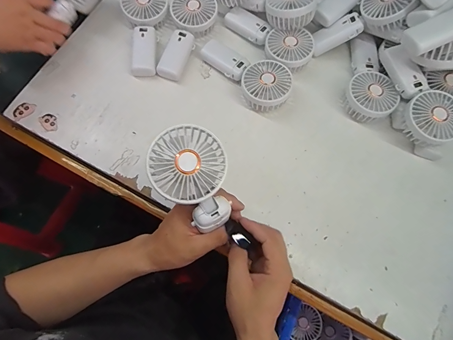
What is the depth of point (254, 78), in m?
0.495
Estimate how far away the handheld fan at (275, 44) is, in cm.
54.8
